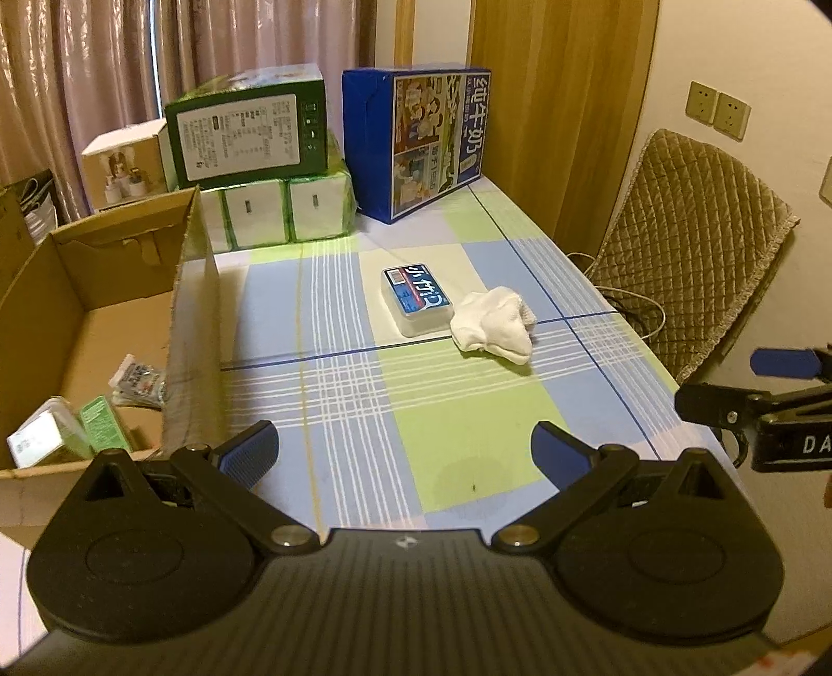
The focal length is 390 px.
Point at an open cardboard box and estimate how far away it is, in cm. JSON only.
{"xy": [94, 333], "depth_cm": 36.2}
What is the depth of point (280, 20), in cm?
98.0
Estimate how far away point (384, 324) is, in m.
0.41
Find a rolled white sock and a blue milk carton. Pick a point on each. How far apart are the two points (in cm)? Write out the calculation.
Rolled white sock: pixel (493, 330), depth ≈ 35.3 cm
Blue milk carton: pixel (421, 143), depth ≈ 52.6 cm
Gap in the image plane ≈ 28.1 cm
Depth gap = 52.6 − 35.3 = 17.3 cm
Total distance = √(gap in the image plane² + depth gap²) = √(28.1² + 17.3²) = 33.0 cm
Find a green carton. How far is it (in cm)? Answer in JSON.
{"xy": [250, 133], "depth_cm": 39.8}
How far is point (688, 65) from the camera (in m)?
0.55
